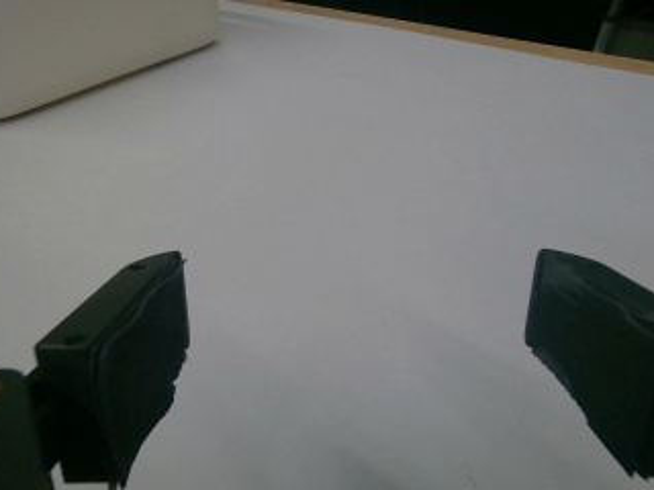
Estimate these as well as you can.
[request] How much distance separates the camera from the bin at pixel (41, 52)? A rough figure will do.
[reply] 31 centimetres, roughly.
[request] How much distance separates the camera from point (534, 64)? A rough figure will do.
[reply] 38 centimetres, roughly.
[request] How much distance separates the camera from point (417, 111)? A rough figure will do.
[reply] 32 centimetres, roughly.
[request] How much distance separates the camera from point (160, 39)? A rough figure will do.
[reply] 38 centimetres, roughly.
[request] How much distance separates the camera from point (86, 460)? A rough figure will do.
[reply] 6 centimetres, roughly.
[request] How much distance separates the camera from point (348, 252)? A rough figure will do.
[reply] 20 centimetres, roughly.
